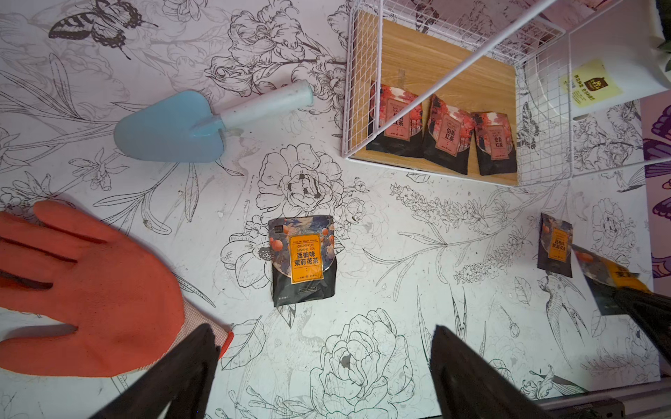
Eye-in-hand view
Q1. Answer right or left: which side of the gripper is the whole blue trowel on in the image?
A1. left

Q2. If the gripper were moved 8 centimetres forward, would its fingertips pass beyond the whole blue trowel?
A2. no

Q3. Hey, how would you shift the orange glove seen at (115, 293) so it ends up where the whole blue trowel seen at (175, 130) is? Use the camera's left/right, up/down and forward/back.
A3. right by 3.8 centimetres, up by 14.8 centimetres, forward by 2.8 centimetres

